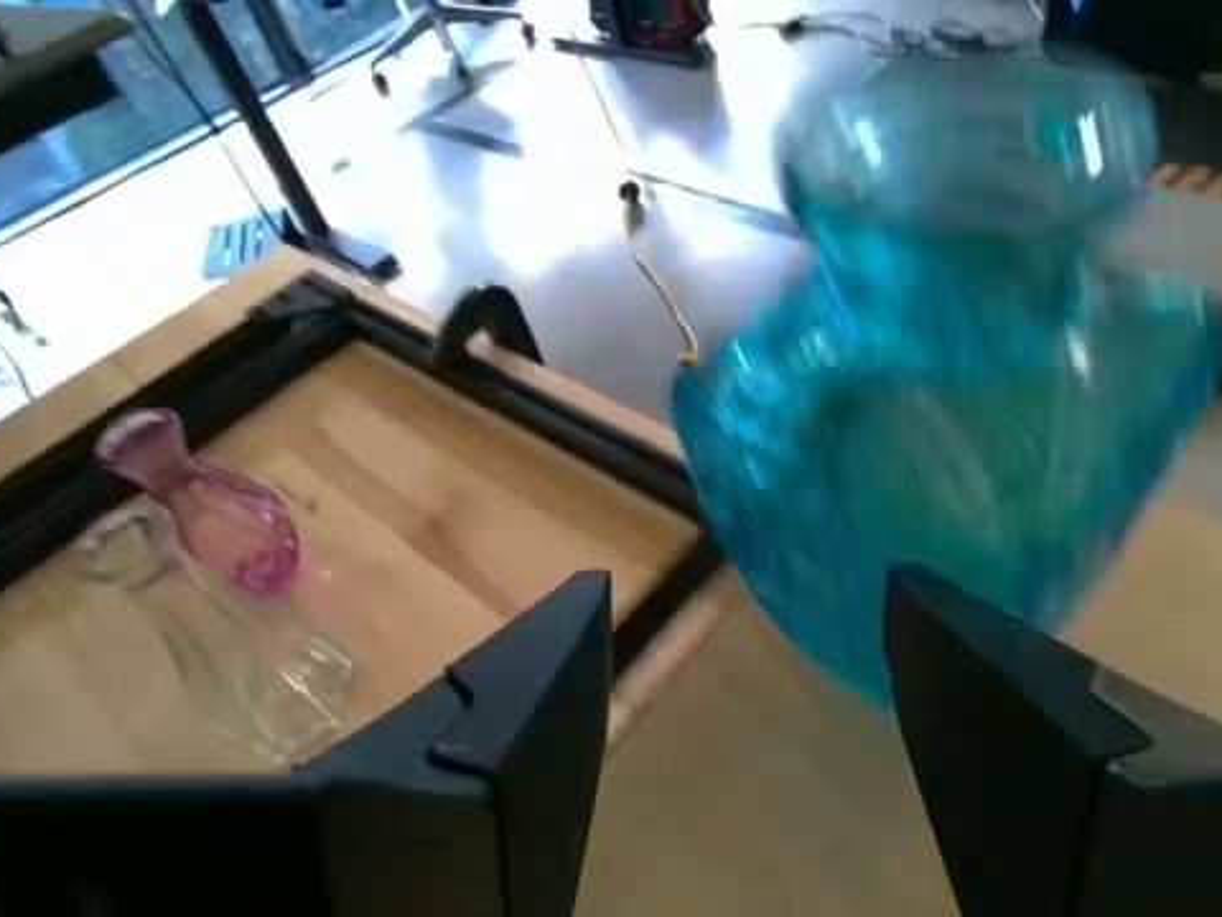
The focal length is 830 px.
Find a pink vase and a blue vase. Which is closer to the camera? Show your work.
Pink vase: at (235, 526), depth: about 41.3 cm
Blue vase: at (938, 421), depth: about 11.5 cm
Depths: 11.5 < 41.3
Answer: blue vase
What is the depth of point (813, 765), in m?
0.18
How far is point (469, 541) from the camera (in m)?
0.45
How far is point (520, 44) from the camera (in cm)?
348.2
